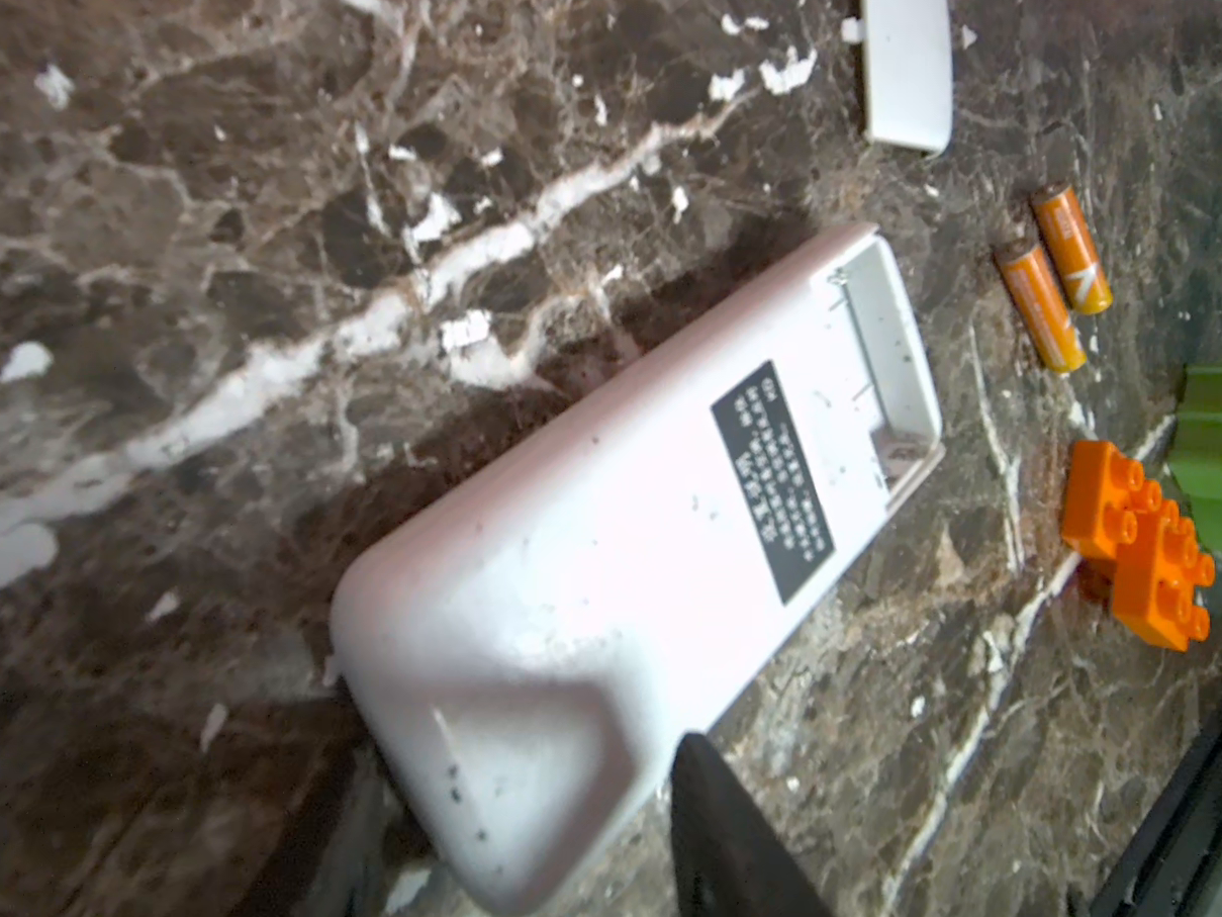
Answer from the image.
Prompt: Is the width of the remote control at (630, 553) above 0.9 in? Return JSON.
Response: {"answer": true}

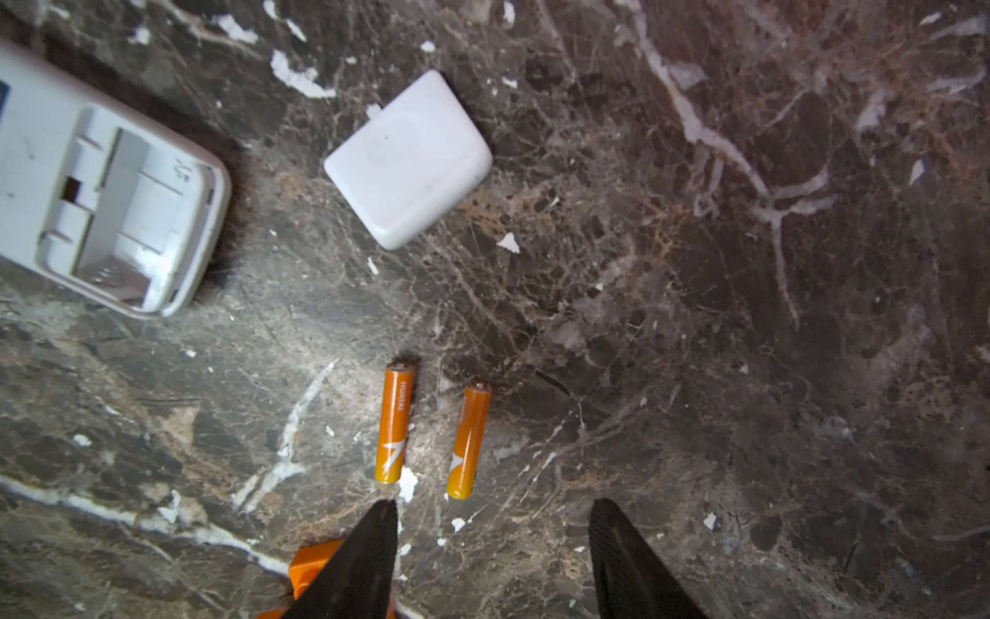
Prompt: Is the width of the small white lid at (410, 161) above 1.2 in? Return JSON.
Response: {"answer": true}

